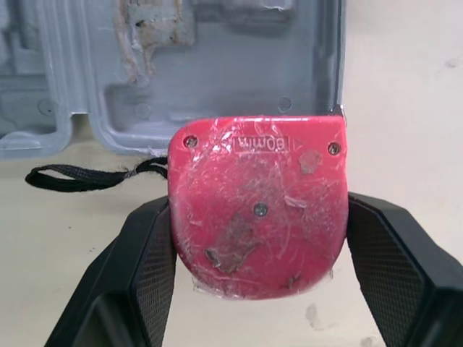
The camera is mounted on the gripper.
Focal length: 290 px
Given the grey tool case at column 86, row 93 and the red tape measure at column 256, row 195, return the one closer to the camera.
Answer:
red tape measure
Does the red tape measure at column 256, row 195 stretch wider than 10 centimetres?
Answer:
nope
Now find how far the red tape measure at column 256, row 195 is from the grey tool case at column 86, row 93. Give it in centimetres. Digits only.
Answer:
9
